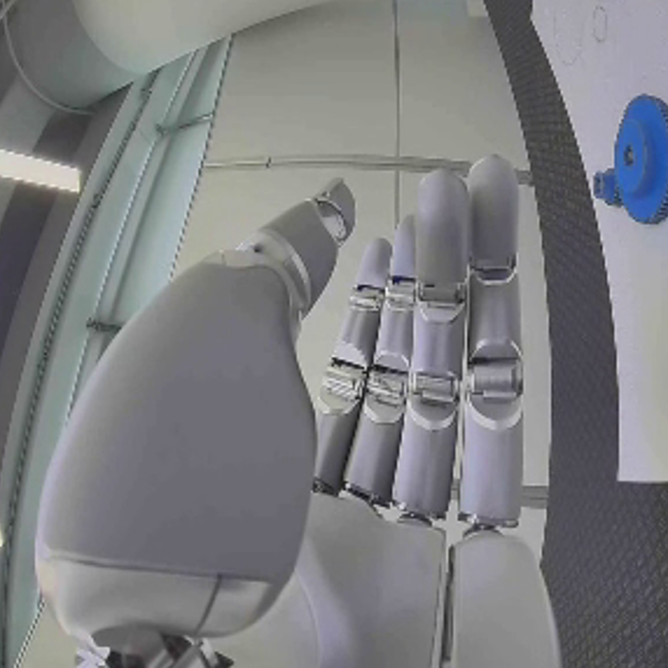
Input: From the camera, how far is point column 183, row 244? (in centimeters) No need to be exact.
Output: That's 121 centimeters.
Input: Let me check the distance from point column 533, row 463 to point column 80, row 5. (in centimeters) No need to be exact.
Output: Close to 240 centimeters.
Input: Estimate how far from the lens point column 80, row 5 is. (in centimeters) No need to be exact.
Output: Roughly 88 centimeters from the viewpoint.
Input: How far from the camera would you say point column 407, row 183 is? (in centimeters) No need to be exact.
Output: The camera is 109 centimeters from point column 407, row 183.
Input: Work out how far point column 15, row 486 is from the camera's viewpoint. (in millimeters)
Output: 978 millimeters, roughly.
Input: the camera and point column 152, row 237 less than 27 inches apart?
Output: no
